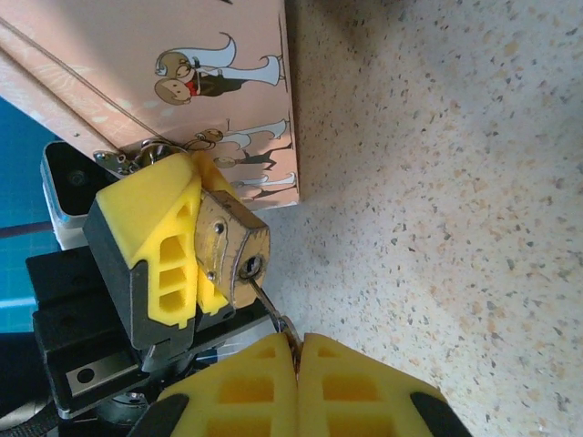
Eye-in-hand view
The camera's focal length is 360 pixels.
**distance the padlock at pixel 232,244 and the spot at 70,207
Use centimetres.**
Roughly 11.6 cm.

**Give me the depth of the padlock at pixel 232,244. Use centimetres.**
Roughly 10.5 cm.

**How far is the spot at 561,185 to the spot at 410,198? Use centimetres.**
Roughly 6.0 cm.

**quick check: the spot at 67,295 or the spot at 82,150 closer to cam?**
The spot at 82,150.

**For this photo, is the spot at 127,284 or the spot at 410,198 closer to the camera?**
The spot at 127,284.

**what is distance of the spot at 561,185 to the camera
Use centimetres.**
Roughly 9.2 cm.

**Tell me the distance from the viewpoint to the spot at 449,122. Use centimetres.**
Roughly 12.6 cm.

**What's the camera's distance to the spot at 70,207? Use centimetres.**
Roughly 17.5 cm.

